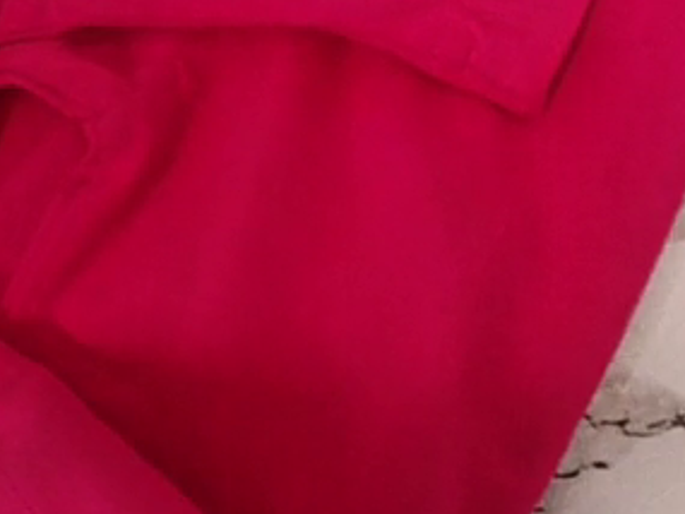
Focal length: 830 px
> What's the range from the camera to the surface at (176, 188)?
Roughly 14.6 cm.
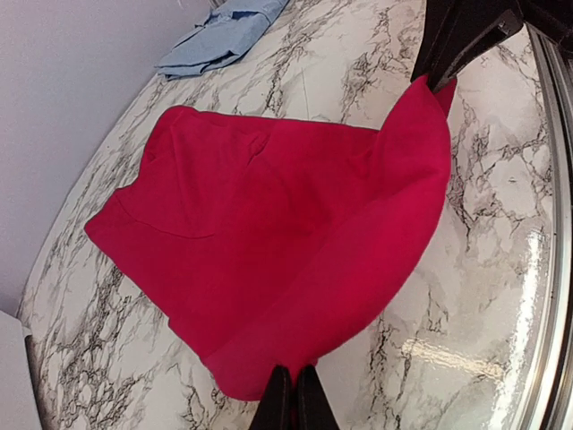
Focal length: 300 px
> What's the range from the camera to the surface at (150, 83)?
Roughly 56.5 cm.
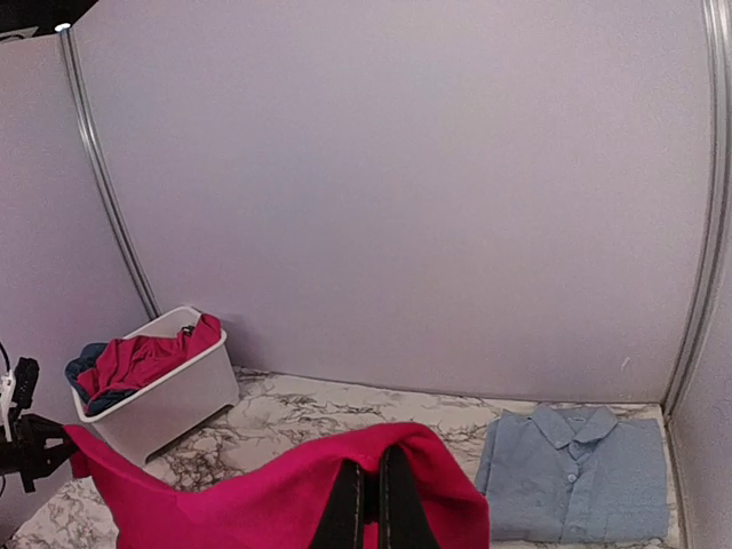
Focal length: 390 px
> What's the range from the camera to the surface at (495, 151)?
Roughly 49.6 cm.
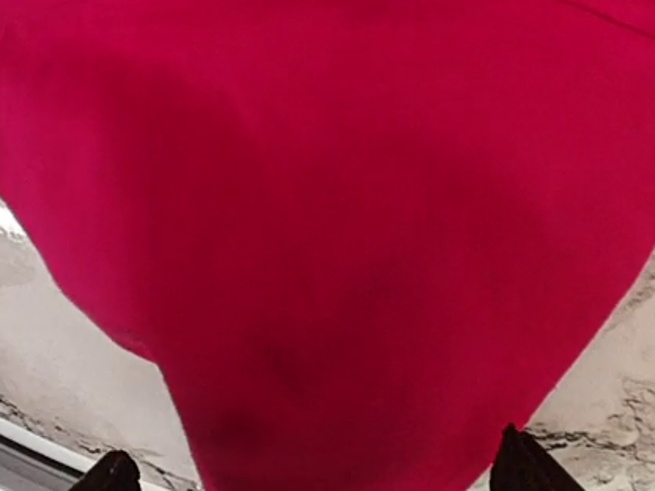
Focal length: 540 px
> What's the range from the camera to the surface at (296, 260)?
Roughly 12.3 cm.
